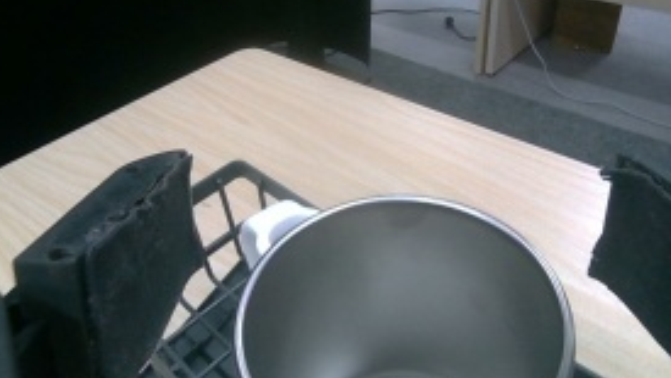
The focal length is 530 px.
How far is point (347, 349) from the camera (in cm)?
18.4
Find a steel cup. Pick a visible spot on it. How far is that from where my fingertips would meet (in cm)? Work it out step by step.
Where the fingertips would meet: at (390, 172), depth ≈ 11.2 cm
Steel cup: at (406, 325), depth ≈ 18.5 cm
Forward = object depth - fingertip depth = 18.5 - 11.2 = 7.3 cm
Right of the fingertips ≈ 1.2 cm
Down from the fingertips ≈ 5.8 cm
Straight-line distance = √(forward² + right² + down²) = √(7.3² + 1.2² + 5.8²) = 9.4 cm
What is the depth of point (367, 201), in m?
0.170
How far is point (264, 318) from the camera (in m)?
0.152
